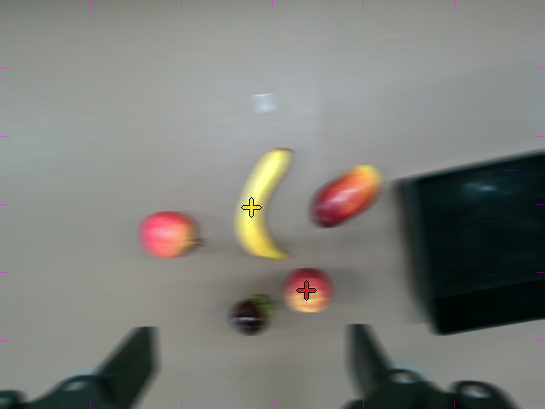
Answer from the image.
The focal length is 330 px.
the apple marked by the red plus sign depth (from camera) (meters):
0.516
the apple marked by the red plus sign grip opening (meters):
0.066
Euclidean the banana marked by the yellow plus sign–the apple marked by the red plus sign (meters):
0.158
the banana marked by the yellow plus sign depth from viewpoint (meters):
0.535
